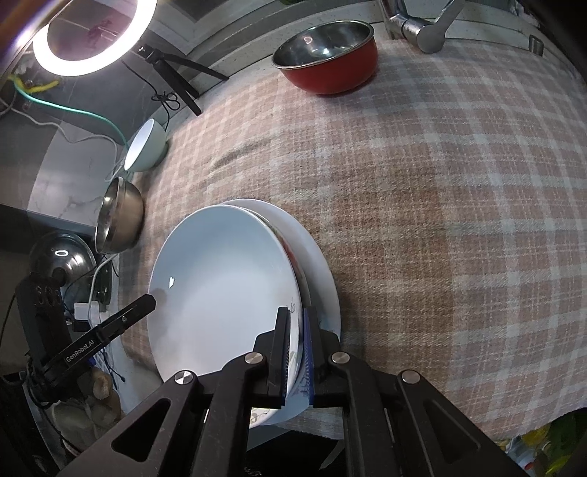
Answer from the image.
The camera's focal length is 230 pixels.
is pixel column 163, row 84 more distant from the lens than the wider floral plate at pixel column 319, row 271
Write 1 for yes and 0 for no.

1

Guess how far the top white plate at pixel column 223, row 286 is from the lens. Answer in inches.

7.3 in

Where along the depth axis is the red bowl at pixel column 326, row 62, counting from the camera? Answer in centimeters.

13.5 cm

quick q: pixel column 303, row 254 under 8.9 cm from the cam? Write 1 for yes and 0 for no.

0

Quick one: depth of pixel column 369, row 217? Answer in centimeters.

16.3 cm

